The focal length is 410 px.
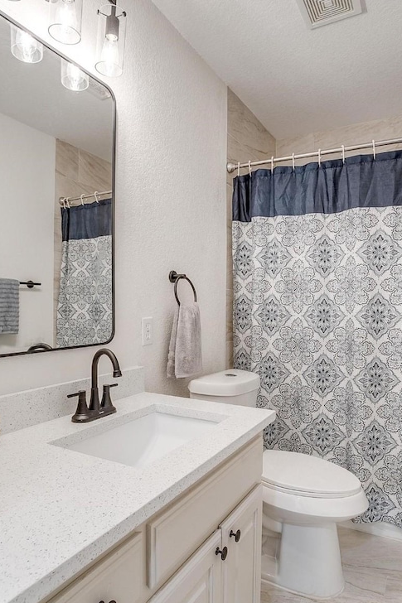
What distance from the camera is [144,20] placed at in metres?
1.68

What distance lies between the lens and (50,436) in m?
1.06

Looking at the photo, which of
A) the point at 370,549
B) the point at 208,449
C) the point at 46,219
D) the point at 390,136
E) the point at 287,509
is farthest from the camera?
the point at 390,136

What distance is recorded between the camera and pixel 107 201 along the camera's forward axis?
1.43 metres

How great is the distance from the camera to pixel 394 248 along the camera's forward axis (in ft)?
6.65

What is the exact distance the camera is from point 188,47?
1976 millimetres

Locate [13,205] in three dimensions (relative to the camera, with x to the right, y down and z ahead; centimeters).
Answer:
(-50, -26, 112)

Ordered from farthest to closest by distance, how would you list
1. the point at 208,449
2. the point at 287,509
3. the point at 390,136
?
the point at 390,136 → the point at 287,509 → the point at 208,449

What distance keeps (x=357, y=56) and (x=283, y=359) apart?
5.16 feet

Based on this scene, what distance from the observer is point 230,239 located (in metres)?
2.37

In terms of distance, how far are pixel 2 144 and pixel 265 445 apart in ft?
6.41

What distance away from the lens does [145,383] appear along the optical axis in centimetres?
166

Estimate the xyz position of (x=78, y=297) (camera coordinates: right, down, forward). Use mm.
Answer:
(-387, -11, 1309)

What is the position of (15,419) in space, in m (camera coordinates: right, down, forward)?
(-0.50, 0.32, 1.10)

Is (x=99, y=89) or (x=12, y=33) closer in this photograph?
(x=12, y=33)

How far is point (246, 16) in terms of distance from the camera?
180 centimetres

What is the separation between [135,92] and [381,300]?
1474 mm

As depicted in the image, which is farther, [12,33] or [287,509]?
[287,509]

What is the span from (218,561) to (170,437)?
1.31 feet

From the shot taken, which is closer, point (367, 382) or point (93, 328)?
point (93, 328)

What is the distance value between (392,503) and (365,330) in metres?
0.87

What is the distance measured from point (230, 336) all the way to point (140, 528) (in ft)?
5.47

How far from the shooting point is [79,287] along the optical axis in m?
1.31
